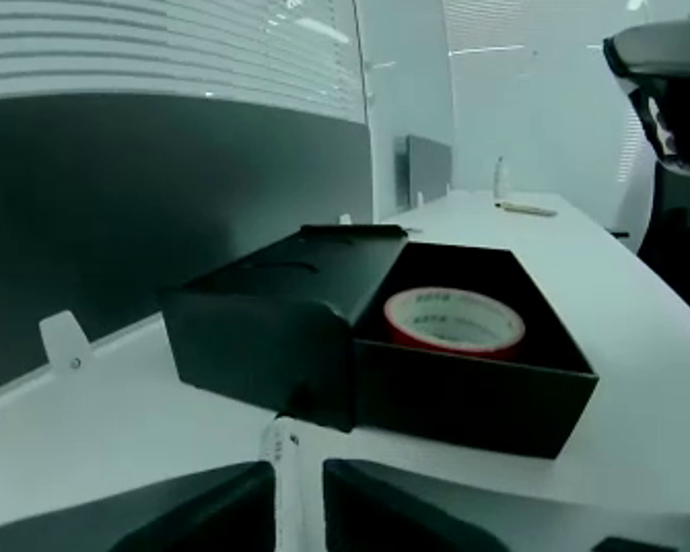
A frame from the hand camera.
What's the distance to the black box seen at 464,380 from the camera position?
138 mm
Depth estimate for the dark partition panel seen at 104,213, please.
226 mm
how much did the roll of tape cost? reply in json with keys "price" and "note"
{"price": null, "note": "can't tell the price from the photo"}
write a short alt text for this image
a robot gripper's view of an open black box on a white desk with a roll of tape inside.
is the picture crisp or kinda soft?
kinda soft and a bit blurry
